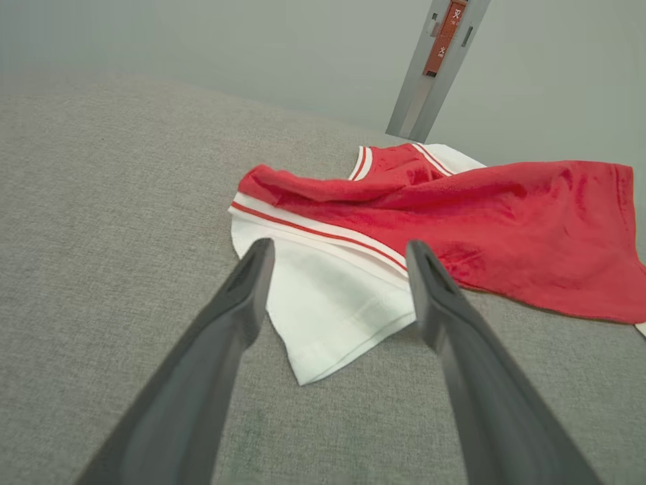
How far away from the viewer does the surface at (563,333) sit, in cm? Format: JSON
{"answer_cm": 23.4}
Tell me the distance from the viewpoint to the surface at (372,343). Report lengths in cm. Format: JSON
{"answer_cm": 19.4}
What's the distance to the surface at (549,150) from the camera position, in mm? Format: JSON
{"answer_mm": 752}
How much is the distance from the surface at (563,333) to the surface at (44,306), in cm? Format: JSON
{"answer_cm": 33.1}
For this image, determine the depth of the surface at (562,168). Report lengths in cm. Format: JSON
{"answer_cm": 32.4}
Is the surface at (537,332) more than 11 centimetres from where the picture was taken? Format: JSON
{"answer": true}
